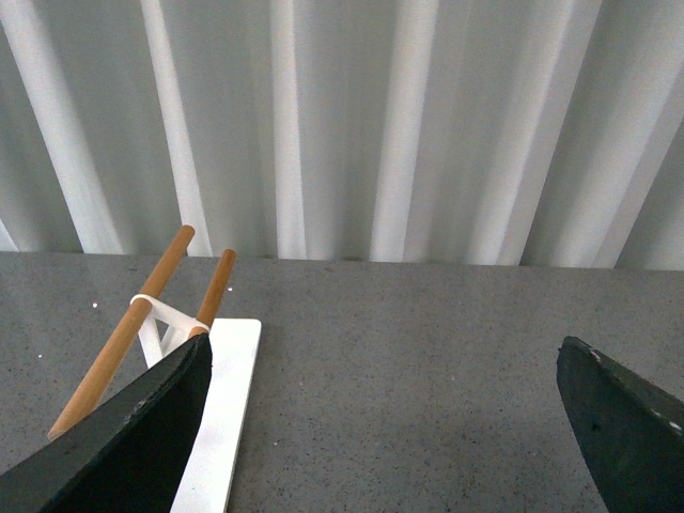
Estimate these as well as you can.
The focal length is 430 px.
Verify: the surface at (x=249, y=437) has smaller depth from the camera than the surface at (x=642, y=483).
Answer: No.
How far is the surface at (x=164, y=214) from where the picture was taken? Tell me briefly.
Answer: Approximately 658 mm.
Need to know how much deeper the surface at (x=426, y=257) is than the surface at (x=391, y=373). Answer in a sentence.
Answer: That's about 224 mm.
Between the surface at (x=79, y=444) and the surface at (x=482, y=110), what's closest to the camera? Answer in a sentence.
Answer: The surface at (x=79, y=444) is closest.
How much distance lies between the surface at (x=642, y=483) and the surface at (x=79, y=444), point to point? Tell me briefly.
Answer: Somewhere around 95 mm.
